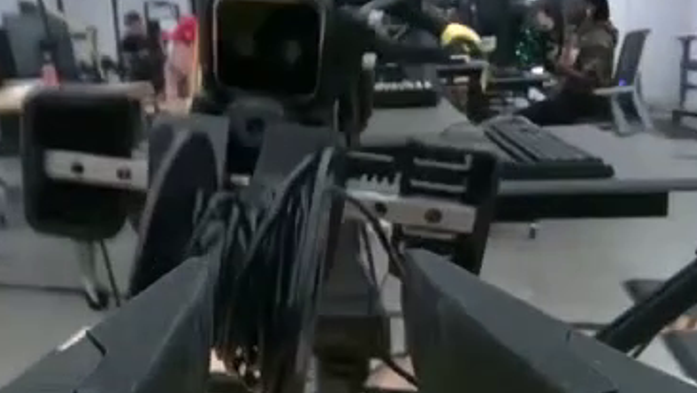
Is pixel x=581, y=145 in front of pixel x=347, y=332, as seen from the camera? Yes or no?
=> no
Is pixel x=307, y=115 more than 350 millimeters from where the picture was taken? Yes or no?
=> no
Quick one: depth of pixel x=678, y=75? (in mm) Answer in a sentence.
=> The z-distance from the camera to pixel x=678, y=75 is 5528 millimeters.
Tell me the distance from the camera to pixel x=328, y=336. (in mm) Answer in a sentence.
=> Measured from the camera, pixel x=328, y=336 is 595 millimeters away.
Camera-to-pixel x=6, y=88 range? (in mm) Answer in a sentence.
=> Relative to the camera, pixel x=6, y=88 sits at a depth of 2937 millimeters.
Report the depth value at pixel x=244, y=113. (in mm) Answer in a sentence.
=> Judging by eye, pixel x=244, y=113 is 232 millimeters from the camera.
